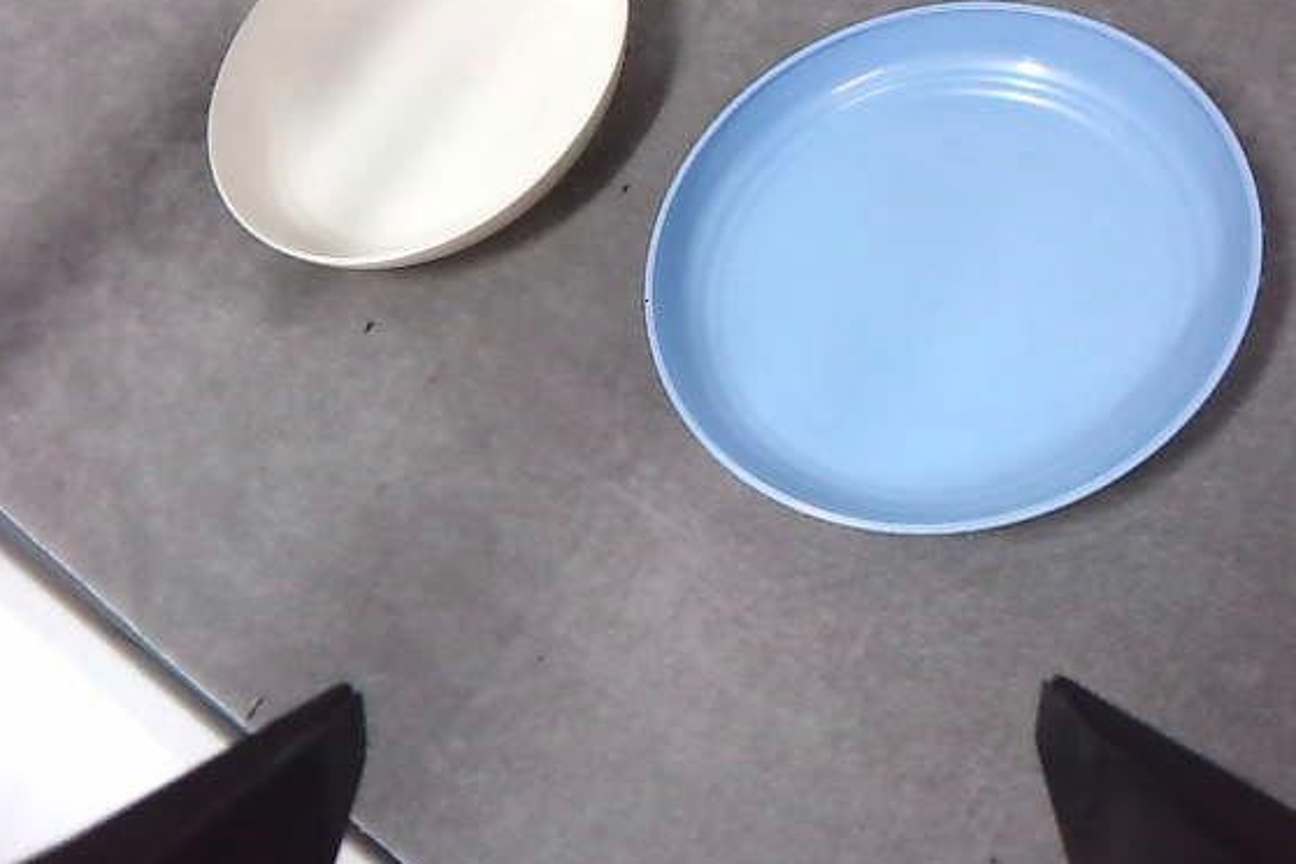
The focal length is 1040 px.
Question: What is the true 3D distance from the white plate at pixel (421,73) to the blue plate at pixel (953,268)?
[a] 26.2cm
[b] 39.8cm
Answer: a

Question: Would the blue plate at pixel (953,268) make it through a 50cm-wide passage?
[a] No
[b] Yes
Answer: b

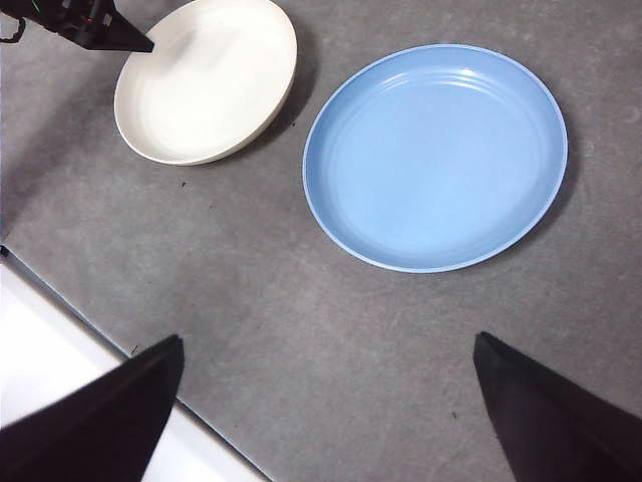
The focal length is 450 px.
Question: What is the true 3D distance from the blue plate at pixel (435,155) to the white plate at pixel (193,99)?
[a] 221.8cm
[b] 52.9cm
[c] 108.3cm
[d] 25.9cm
Answer: d

